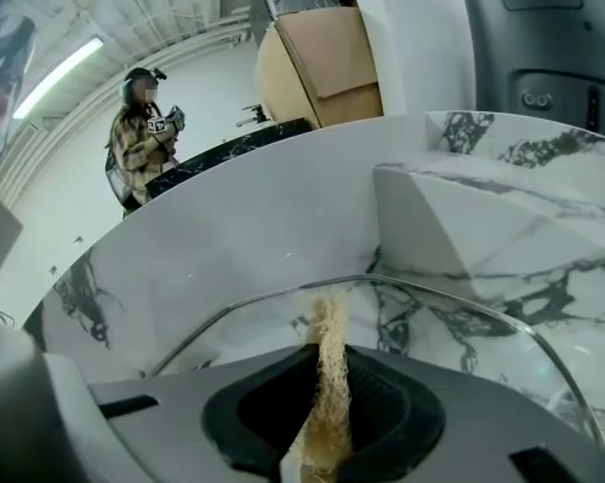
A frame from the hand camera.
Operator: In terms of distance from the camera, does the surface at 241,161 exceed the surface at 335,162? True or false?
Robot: False.
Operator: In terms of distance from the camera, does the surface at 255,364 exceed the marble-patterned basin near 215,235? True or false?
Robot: False.
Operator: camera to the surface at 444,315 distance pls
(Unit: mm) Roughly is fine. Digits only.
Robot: 129
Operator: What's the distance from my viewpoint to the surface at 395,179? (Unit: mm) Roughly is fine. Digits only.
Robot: 130
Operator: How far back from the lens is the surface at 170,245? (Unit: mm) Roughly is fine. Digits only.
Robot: 120
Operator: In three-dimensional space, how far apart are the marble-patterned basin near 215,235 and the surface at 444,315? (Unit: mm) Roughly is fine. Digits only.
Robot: 205
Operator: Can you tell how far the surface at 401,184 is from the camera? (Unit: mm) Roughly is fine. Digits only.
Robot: 126
